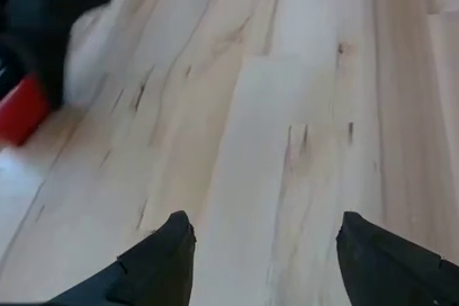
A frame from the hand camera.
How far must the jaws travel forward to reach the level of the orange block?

191 mm

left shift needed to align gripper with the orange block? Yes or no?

Yes

